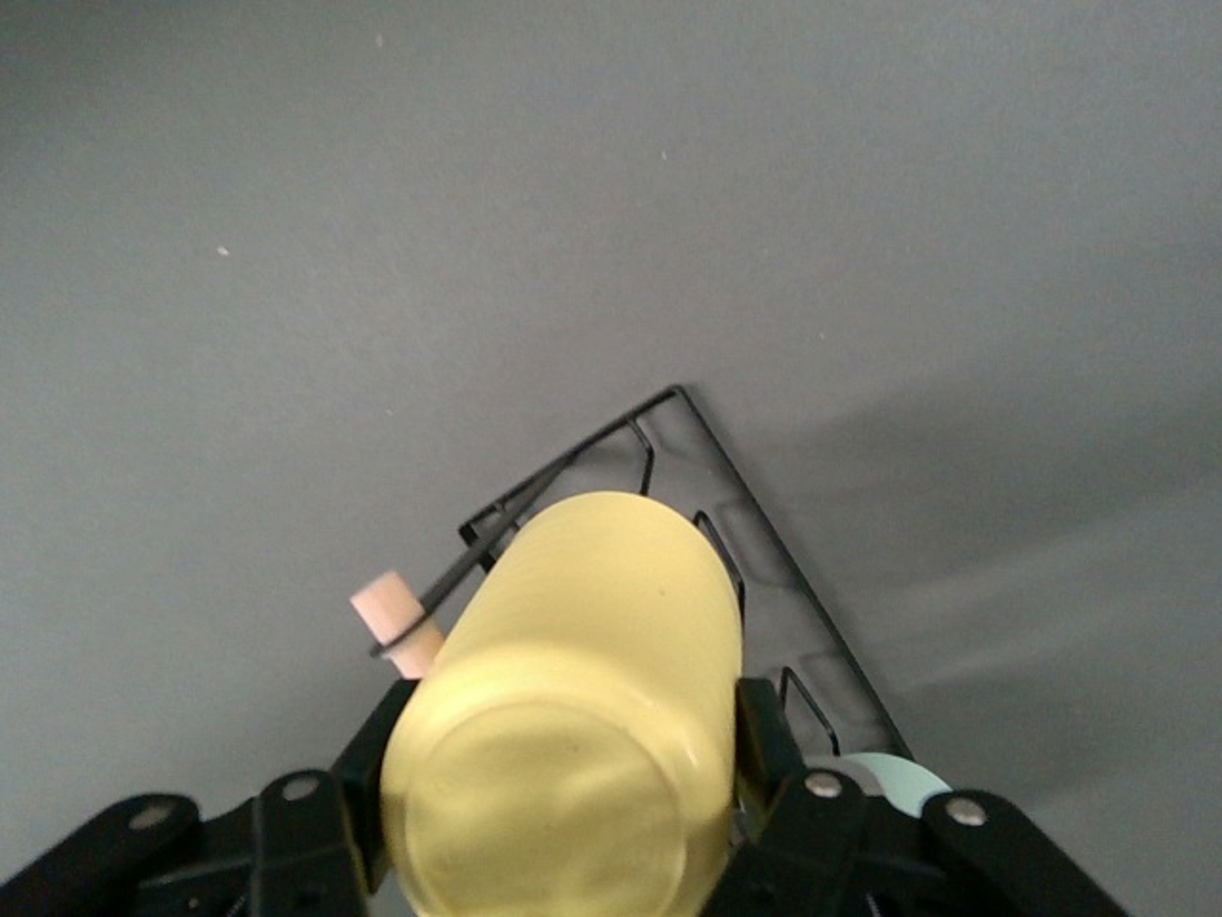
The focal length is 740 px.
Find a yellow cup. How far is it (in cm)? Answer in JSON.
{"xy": [566, 736], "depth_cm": 11.2}
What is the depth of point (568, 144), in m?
0.32
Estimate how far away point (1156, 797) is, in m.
0.34
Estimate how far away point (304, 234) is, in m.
0.35
